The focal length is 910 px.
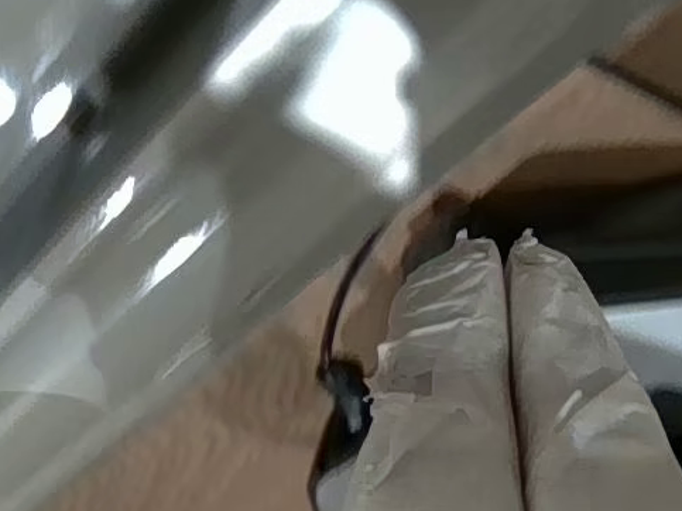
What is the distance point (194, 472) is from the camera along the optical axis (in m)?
1.018

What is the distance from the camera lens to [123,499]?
3.516ft

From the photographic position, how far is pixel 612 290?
52.0 cm

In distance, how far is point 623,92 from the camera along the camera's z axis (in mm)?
679

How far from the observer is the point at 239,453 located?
0.991m
